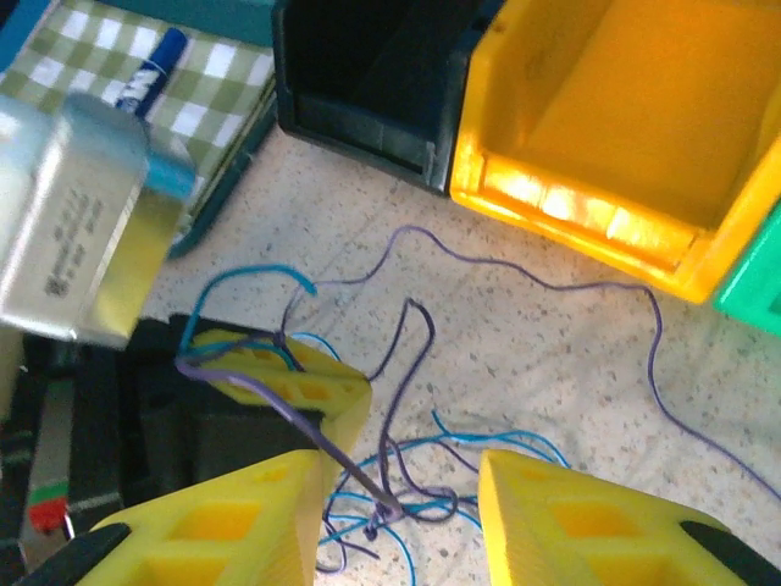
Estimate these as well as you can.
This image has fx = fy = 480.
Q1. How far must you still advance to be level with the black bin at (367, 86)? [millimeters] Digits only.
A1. 267

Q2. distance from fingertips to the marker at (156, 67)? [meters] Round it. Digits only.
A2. 0.38

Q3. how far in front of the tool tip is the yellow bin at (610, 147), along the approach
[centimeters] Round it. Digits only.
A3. 18

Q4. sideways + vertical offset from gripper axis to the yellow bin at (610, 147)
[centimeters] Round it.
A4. right: 11 / up: 3

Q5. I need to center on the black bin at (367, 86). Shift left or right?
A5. left

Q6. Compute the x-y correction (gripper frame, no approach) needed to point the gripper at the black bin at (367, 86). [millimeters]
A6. left: 18 / up: 59

